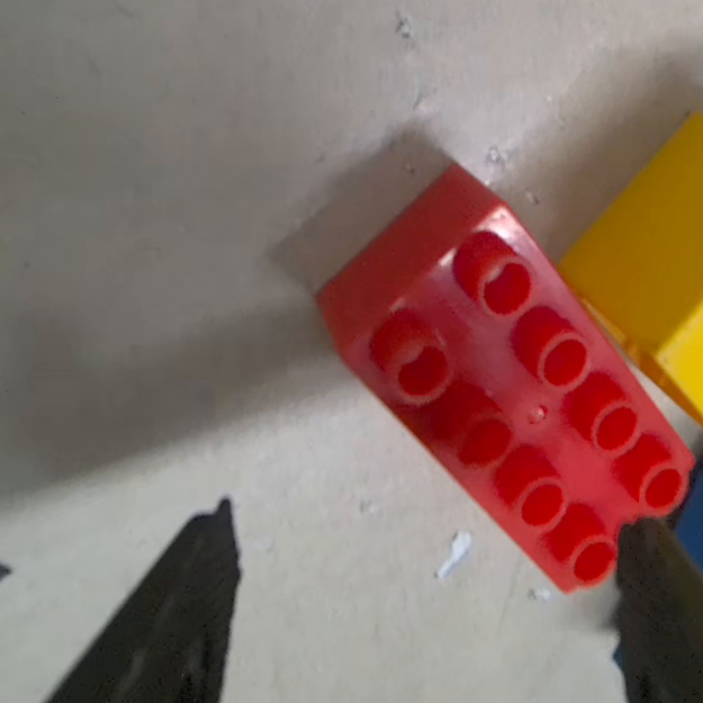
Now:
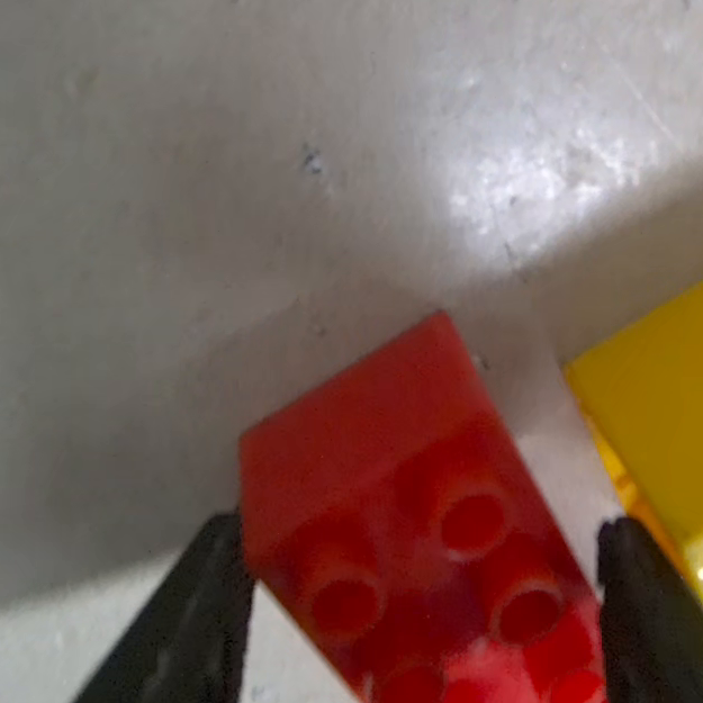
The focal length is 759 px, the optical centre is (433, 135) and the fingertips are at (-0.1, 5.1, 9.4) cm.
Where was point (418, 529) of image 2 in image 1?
[469, 305]
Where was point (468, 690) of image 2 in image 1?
[530, 442]
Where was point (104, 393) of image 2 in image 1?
[247, 223]
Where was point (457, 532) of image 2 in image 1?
[499, 299]
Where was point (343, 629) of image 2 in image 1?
[423, 392]
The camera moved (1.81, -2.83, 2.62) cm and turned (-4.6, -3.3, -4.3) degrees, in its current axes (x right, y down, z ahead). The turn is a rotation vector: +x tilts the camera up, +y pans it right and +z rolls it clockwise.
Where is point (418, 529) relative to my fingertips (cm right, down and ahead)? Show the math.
In image 1: (469, 305)
Lens distortion: small
With the camera's turn undone = (469, 305) rotated by (4.6, 3.3, 4.3) degrees = (502, 246)
Disparity in y = 246 - 529 = -283 px
Pixels from centre = 246 - 135 = 111 px
Depth = (focal length * move down - pixels from centre * move ahead) / disparity = (759 * (-2.83) - 111 * 2.62) / (-283) = (-2147.97 - 290.82) / (-283) = -2438.79 / (-283) = 8.6 cm
Right of the camera ≈ -0.2 cm
Down from the camera ≈ 4.2 cm
Offset = (right, down, depth) - fingertips = (-0.2, 4.2, 8.6) - (-0.1, 5.1, 9.4) = (-0.1, -0.9, -0.8) cm
Would closing now pinch that exact spot? maybe
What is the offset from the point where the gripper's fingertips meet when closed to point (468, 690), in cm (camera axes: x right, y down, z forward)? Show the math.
In image 1: (530, 442)
Lens distortion: small
With the camera's turn undone = (530, 442) rotated by (4.6, 3.3, 4.3) degrees = (551, 383)
Disparity in y = 383 - 690 = -307 px
Pixels from centre = 383 - 135 = 248 px
Depth = (focal length * move down - pixels from centre * move ahead) / disparity = (759 * (-2.83) - 248 * 2.62) / (-307) = (-2147.97 - 649.76) / (-307) = -2797.73 / (-307) = 9.1 cm
Right of the camera ≈ 0.4 cm
Down from the camera ≈ 6.3 cm
Offset = (right, down, depth) - fingertips = (0.4, 6.3, 9.1) - (-0.1, 5.1, 9.4) = (0.5, 1.2, -0.3) cm
Would closing now pinch that exact spot? yes
